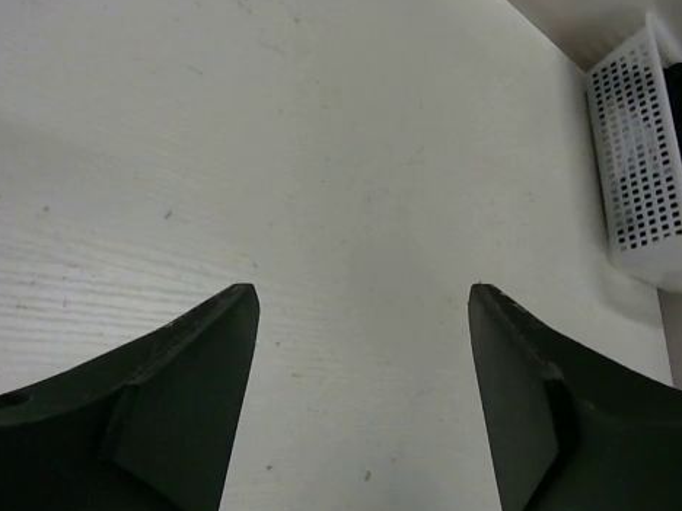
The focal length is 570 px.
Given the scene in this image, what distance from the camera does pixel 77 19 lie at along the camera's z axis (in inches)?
10.83

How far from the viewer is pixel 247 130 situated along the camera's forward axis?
0.331 metres

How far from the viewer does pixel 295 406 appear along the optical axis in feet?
1.024

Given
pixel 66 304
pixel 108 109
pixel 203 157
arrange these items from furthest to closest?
pixel 203 157 > pixel 108 109 > pixel 66 304

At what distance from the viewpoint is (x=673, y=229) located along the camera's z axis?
0.590 meters

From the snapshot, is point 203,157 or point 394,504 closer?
point 203,157

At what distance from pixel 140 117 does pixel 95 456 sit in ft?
0.806

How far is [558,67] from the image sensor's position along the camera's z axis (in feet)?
2.254

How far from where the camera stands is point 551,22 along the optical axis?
0.683 m

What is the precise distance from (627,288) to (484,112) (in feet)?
1.058

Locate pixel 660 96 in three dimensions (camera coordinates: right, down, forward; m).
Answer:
(0.370, -0.184, 0.624)

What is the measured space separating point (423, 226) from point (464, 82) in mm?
172

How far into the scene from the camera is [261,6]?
359 mm

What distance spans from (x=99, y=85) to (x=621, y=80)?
63.0cm

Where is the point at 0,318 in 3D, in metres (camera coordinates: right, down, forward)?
(-0.132, 0.024, 0.229)

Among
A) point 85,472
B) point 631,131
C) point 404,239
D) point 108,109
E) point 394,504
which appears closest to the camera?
point 85,472

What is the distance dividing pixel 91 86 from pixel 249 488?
20.8 centimetres

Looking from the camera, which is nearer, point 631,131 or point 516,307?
point 516,307

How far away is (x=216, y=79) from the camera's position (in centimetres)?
32.3

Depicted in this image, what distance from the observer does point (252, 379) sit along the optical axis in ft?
0.974

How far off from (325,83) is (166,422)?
32.6cm

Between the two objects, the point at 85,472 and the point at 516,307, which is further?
the point at 516,307

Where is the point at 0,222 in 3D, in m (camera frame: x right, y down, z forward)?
(-0.137, -0.014, 0.236)
